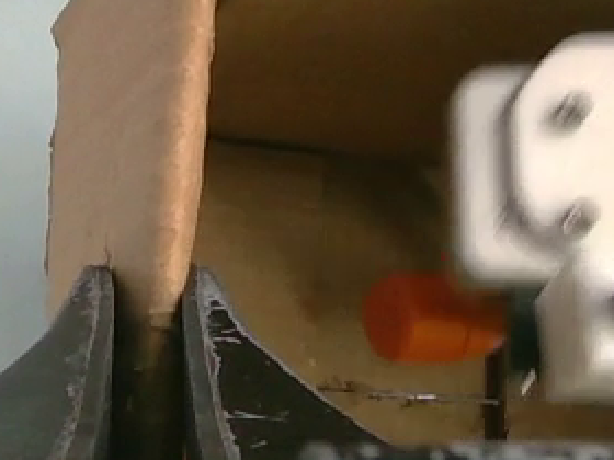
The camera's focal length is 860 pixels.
How distant is the point at 82,415 from the point at 509,156 (centimetres)?
~10.1 cm
What's the distance to the point at 496,274 from the camera position (centimetres)?
~15.7 cm
Work out how far the point at 255,202 is from the camera's viewpoint. Give it in centimetres.
~33.6 cm
What's the as-the-crow-flies distance from the point at 180,391 to the point at 255,202 (centimetres)?
~24.5 cm
Depth-wise, the point at 82,415 or the point at 558,303: which comes first?
the point at 82,415
Out of the point at 509,156 and the point at 180,391, which one is the farther away?
the point at 509,156
Camera-to-point at 207,404 range (centimetres)?
~8.9 cm
